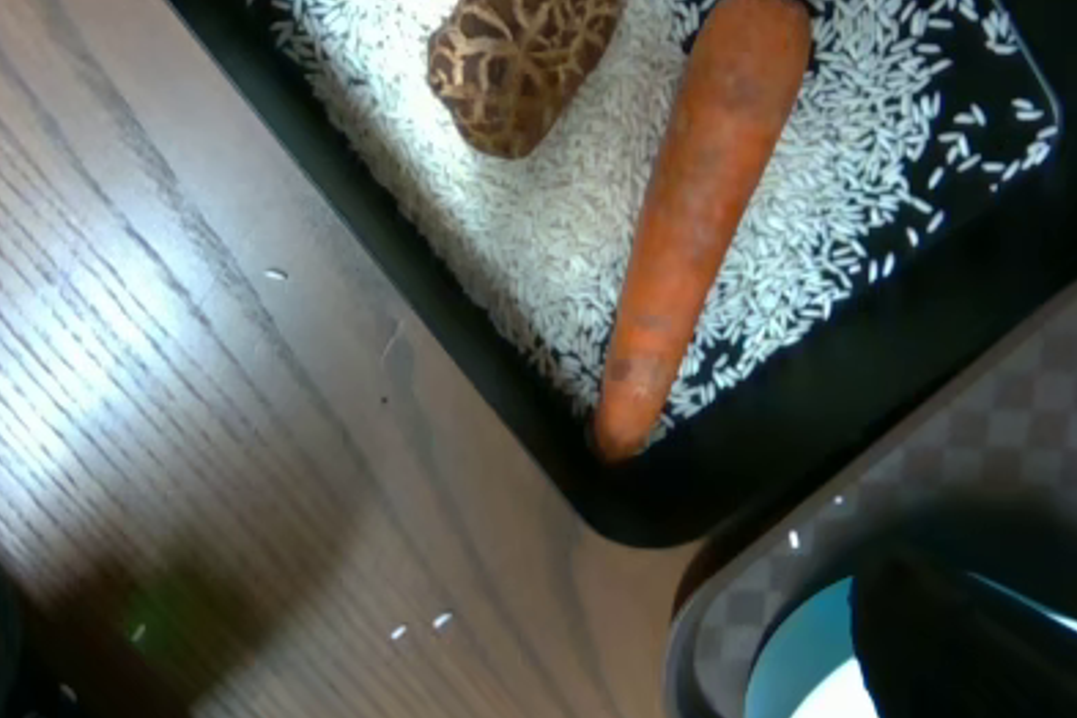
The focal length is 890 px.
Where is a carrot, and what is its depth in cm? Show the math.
Location: (749, 50)
Edges: (641, 210), (729, 240)
Span in pixels = √((729 - 641)² + (240 - 210)²) = 93 px
Actual span ≈ 2.4 cm
Depth = focal length · actual span / span in pixels = 890 · 2.4 / 93 = 23.0 cm
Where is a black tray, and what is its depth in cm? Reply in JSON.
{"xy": [749, 456], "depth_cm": 24.9}
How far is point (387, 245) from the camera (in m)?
0.25
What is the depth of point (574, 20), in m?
0.22
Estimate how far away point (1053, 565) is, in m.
0.28
